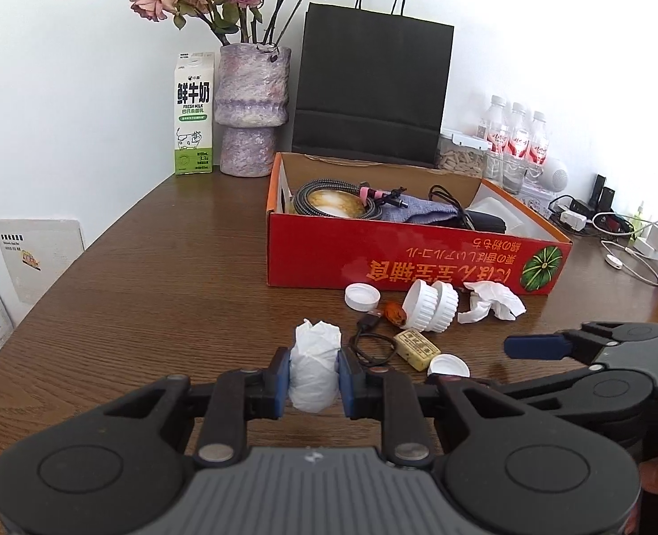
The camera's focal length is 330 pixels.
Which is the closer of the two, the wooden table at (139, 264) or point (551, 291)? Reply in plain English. The wooden table at (139, 264), I think.
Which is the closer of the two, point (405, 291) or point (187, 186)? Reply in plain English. Point (405, 291), I think.
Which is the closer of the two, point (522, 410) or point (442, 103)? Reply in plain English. Point (522, 410), I think.
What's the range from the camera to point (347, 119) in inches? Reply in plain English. That's 20.8 in.
